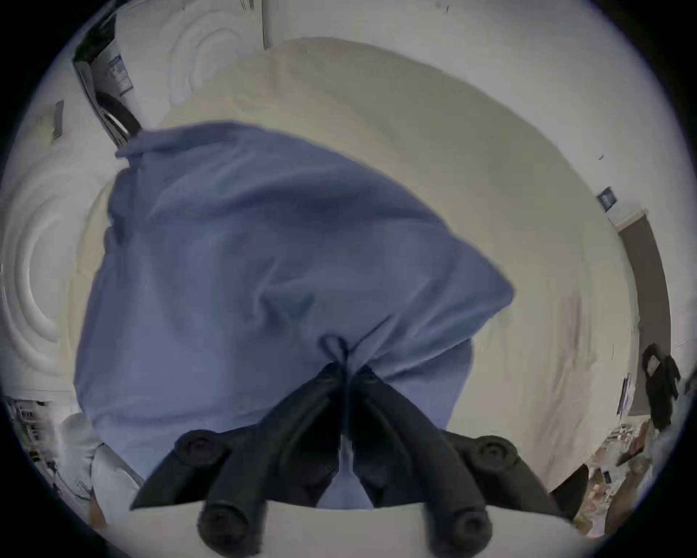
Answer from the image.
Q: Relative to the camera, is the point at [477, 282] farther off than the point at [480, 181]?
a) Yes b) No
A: b)
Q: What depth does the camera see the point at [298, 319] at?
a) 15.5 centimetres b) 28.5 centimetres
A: a)
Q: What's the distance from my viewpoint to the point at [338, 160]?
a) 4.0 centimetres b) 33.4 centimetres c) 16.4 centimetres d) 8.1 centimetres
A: c)
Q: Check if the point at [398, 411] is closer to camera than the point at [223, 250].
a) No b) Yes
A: b)
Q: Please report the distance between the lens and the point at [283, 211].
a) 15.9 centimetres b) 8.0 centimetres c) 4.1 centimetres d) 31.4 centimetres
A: a)
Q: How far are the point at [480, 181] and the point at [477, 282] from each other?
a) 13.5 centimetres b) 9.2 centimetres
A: a)
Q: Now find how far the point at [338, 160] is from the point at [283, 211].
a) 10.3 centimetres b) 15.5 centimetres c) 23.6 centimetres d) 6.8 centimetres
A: d)
